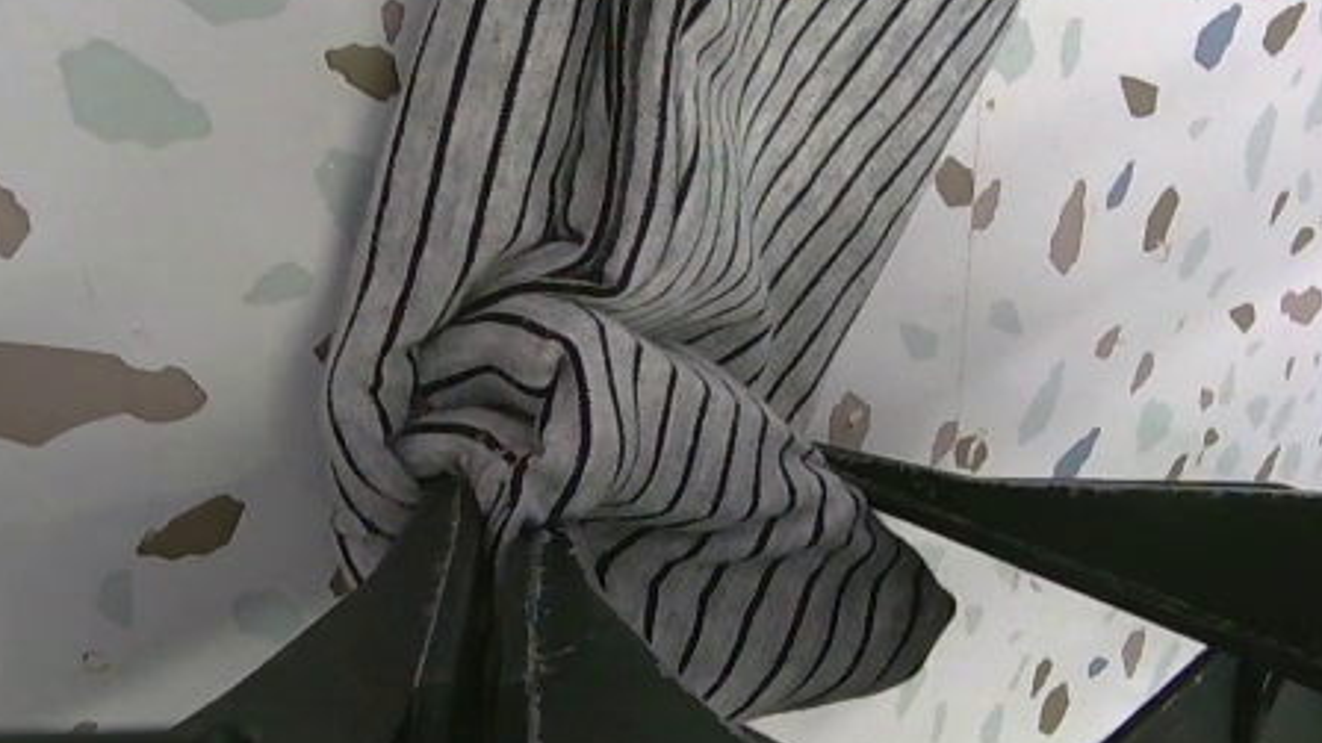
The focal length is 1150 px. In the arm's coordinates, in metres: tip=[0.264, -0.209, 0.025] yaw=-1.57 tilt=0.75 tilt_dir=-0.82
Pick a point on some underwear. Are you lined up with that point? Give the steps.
Underwear: pixel (753, 104)
Spot straight below the gripper: (433, 454)
Gap right in the picture ~ 0.048 m
Gap up in the picture ~ 0.046 m
Picture right, in the arm's axes = (cos(yaw), sin(yaw)) = (cos(-1.57), sin(-1.57)) = (0.001, -1.000)
Picture up, in the arm's axes = (-sin(yaw), cos(yaw)) = (1.000, 0.001)
Move = gap right * picture right + gap up * picture up = 0.048 * (0.001, -1.000) + 0.046 * (1.000, 0.001) = (0.046, -0.048) m
Target = tip + move = (0.264, -0.209) + (0.046, -0.048) = (0.310, -0.257) m
Length of the move = sqrt(0.046**2 + (-0.048)**2) = 0.066 m
Lined up (within 0.02 m)? 0.066 >= 0.02, so no
